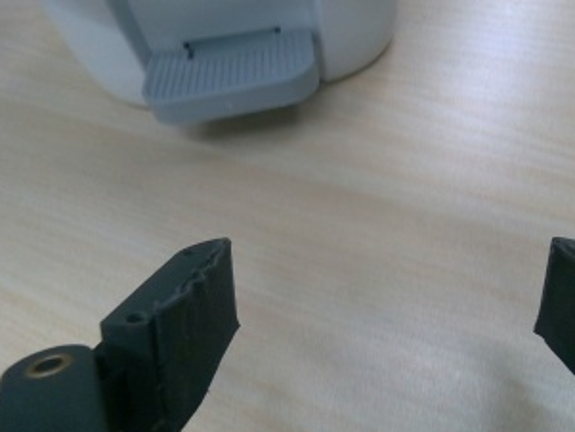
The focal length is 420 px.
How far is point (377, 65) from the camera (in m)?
0.21
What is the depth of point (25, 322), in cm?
14.1
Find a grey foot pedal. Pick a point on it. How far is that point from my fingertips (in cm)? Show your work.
Where the fingertips would meet: at (381, 261), depth ≈ 11.2 cm
Grey foot pedal: at (235, 75), depth ≈ 15.9 cm
Ahead = object depth - fingertip depth = 15.9 - 11.2 = 4.7 cm
Right of the fingertips ≈ -5.2 cm
Down from the fingertips ≈ -6.8 cm
Total distance = √(ahead² + right² + down²) = √(4.7² + (-5.2)² + (-6.8)²) = 9.8 cm
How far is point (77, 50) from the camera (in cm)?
17.9
